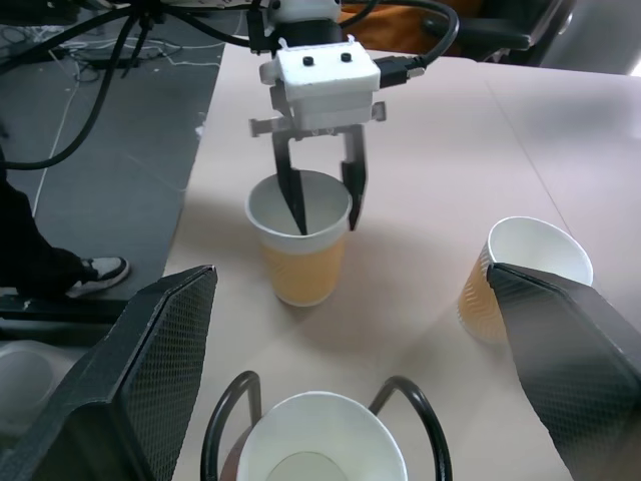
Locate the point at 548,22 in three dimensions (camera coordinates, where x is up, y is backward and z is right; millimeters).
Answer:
(487, -870, 520)

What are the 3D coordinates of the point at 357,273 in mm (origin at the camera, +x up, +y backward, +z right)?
(-28, -346, 36)

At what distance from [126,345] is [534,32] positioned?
3.491 feet

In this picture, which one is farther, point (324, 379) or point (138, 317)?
point (324, 379)

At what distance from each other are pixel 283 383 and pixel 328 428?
0.091 meters

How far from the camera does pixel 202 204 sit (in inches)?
14.99

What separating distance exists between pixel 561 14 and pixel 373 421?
107.2 cm

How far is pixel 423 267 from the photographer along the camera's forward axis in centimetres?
35.6

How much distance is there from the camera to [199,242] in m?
0.352

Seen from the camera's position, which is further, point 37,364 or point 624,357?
point 37,364

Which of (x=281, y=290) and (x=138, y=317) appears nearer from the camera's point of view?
(x=138, y=317)

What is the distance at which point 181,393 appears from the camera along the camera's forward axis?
75mm

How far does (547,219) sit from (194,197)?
362 mm

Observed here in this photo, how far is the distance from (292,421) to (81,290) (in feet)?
3.605

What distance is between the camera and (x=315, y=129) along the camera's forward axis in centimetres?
21.4

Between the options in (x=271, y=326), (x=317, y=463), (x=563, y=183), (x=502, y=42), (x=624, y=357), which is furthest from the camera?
(x=502, y=42)

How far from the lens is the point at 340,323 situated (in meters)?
0.315

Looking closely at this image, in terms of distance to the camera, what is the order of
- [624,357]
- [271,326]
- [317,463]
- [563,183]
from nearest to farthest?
[624,357] < [317,463] < [271,326] < [563,183]

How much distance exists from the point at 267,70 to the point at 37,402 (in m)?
0.381

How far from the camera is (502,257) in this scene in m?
0.288

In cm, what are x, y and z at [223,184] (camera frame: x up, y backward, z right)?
(5.6, -40.0, -9.3)

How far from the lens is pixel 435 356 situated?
0.305 m

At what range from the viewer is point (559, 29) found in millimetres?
899
